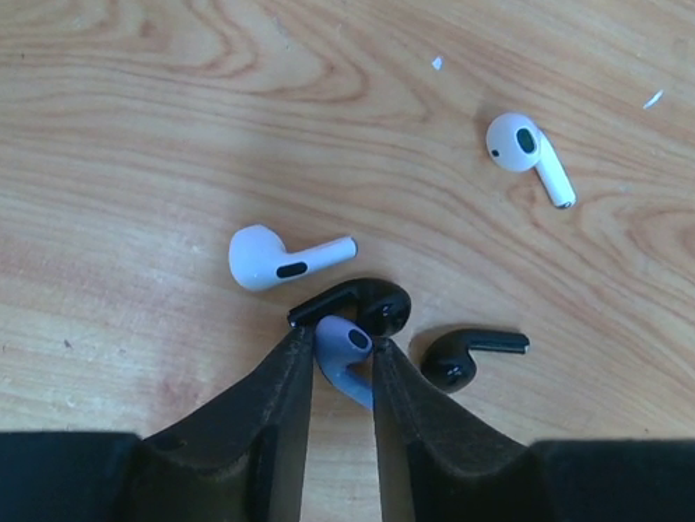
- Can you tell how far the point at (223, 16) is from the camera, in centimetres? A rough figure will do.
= 14
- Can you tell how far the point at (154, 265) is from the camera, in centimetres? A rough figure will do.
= 14
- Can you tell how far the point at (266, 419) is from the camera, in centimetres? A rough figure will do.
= 9
